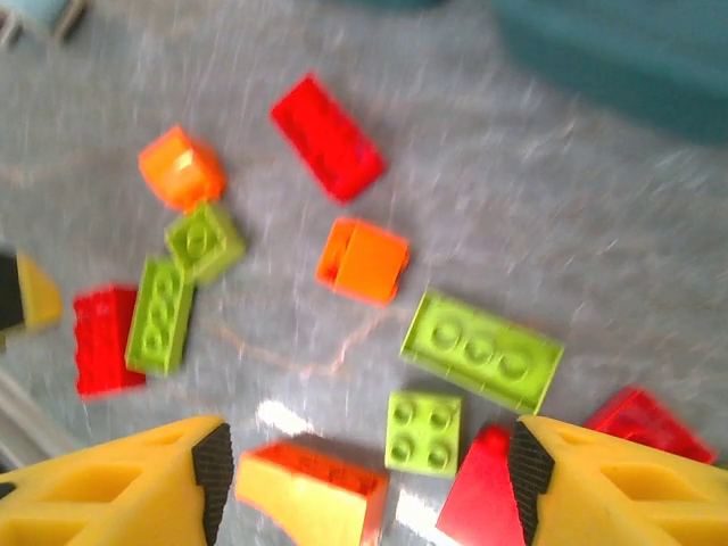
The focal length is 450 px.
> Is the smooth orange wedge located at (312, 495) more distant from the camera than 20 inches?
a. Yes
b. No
b
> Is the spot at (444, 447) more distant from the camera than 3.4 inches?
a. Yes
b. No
a
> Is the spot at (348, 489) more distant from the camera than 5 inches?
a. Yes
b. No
a
